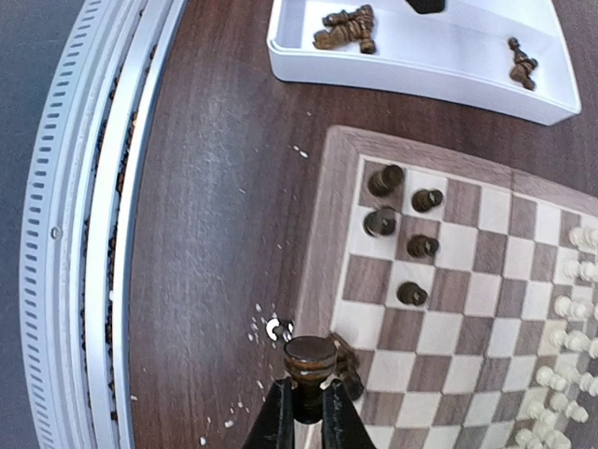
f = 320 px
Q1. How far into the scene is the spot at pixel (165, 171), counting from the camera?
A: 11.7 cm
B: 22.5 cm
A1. B: 22.5 cm

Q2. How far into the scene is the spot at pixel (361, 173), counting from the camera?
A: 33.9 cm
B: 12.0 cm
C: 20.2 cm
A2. C: 20.2 cm

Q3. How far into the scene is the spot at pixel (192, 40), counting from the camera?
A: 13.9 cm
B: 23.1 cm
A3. B: 23.1 cm

